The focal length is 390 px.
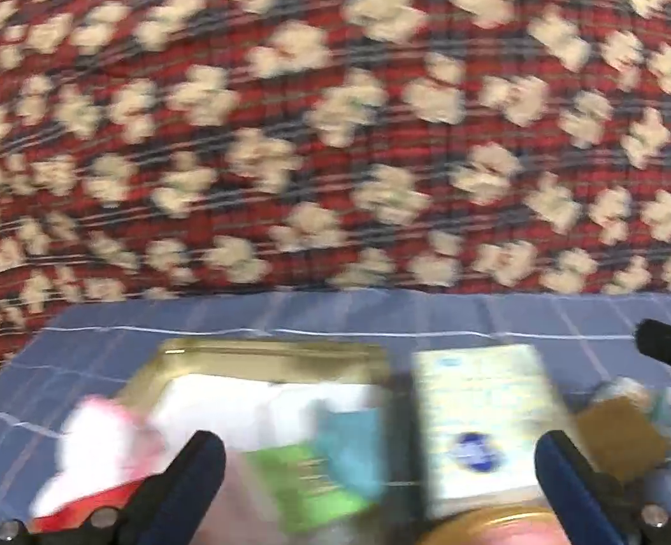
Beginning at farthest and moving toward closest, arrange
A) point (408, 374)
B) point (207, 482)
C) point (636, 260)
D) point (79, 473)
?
point (636, 260) > point (408, 374) > point (79, 473) > point (207, 482)

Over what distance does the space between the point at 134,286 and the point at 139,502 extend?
514 millimetres

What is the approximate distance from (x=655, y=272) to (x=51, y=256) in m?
0.927

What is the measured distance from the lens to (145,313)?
474mm

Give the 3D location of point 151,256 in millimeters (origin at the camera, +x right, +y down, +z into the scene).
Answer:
(-246, -27, 479)

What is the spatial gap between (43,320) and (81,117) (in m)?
0.386

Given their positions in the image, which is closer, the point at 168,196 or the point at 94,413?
the point at 94,413

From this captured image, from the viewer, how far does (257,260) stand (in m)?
0.467

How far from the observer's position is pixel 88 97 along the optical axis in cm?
38.0

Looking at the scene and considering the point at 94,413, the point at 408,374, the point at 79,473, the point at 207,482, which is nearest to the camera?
the point at 207,482

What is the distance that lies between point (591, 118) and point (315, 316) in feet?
1.322

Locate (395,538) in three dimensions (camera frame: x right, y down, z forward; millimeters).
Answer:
(31, 149, 180)

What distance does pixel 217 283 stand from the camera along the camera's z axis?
49.2 centimetres

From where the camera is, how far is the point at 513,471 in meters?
0.162

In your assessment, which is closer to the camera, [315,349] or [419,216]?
[315,349]

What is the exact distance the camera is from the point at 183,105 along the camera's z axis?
38.2 centimetres

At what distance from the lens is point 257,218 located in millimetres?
441

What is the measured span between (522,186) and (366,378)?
11.36 inches

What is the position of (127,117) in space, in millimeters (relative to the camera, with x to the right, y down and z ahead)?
(-248, -190, 390)

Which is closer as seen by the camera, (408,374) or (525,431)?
(525,431)

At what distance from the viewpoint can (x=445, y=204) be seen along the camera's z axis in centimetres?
42.2

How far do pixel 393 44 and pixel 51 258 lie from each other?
22.80 inches

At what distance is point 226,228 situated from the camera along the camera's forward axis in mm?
448
